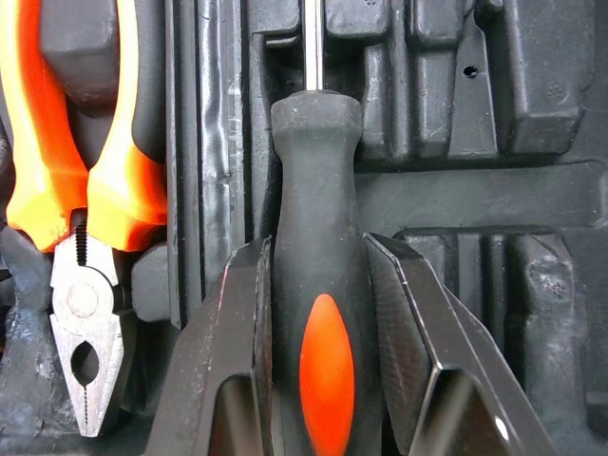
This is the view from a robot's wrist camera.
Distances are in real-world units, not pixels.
**Distance, pixel (89, 328) to pixel (61, 202)? Roughly is fine.**
About 4 cm, straight-line.

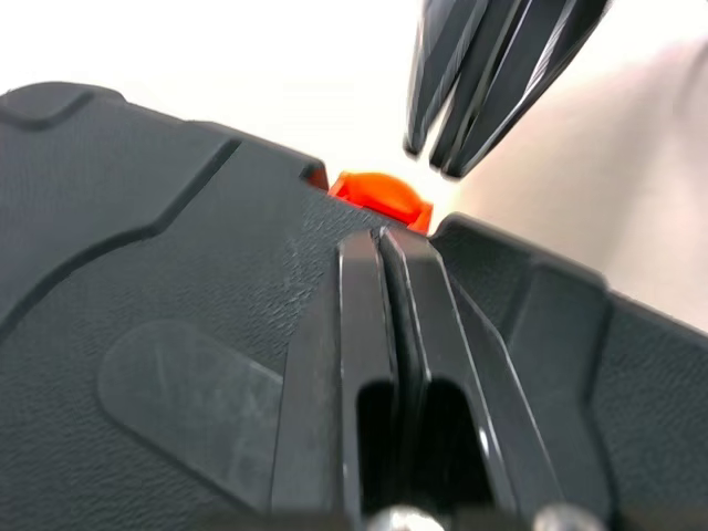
**Distance, pixel (566, 387) to pixel (32, 271)? Roughly is fine.**
About 14 cm, straight-line.

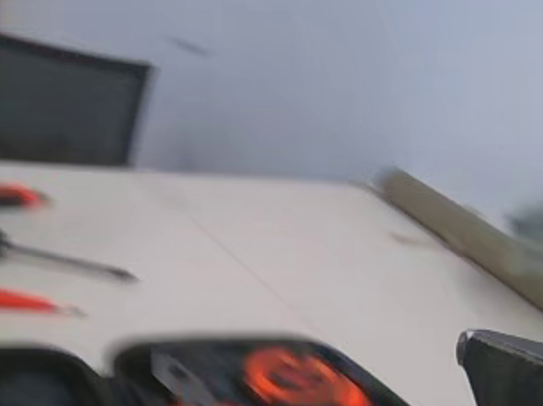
**Distance, pixel (112, 346) to pixel (114, 362)? Roughly is fine.**
About 7 cm, straight-line.

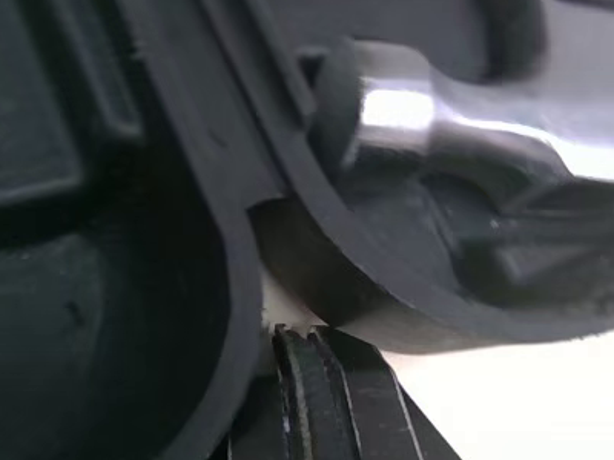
**Distance, pixel (548, 158) to pixel (326, 304)? Roughly is fine.**
About 4 cm, straight-line.

